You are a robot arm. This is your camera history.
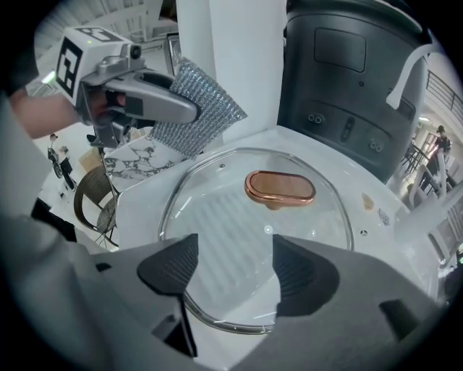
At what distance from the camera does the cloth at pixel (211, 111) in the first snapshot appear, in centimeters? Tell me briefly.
The cloth at pixel (211, 111) in the first snapshot sits about 11.2 centimetres away.

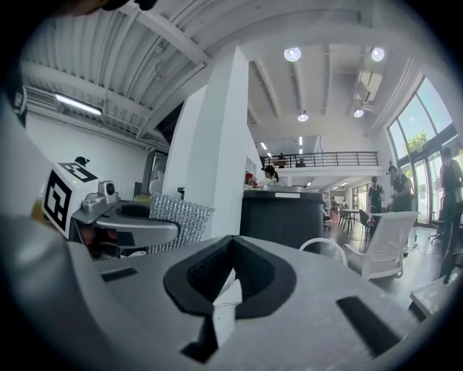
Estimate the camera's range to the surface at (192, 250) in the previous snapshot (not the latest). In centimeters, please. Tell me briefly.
I'd estimate 8.8 centimetres.

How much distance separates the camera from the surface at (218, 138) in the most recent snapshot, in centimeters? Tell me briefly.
The camera is 47.1 centimetres from the surface at (218, 138) in the most recent snapshot.

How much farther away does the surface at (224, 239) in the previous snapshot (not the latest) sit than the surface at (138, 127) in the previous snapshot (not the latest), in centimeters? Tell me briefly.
It's 5.8 centimetres farther away.

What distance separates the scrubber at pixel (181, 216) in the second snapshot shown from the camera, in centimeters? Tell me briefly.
Estimated at 13.7 centimetres.

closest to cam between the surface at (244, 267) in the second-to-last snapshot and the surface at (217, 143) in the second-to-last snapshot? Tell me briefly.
It looks like the surface at (244, 267) in the second-to-last snapshot is nearer.

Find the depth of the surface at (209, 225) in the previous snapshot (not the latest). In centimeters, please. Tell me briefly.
About 17.1 centimetres.

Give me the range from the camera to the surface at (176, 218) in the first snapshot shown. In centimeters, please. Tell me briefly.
Depth: 16.5 centimetres.

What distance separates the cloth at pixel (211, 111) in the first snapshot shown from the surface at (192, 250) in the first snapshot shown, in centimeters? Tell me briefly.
I get 14.7 centimetres.

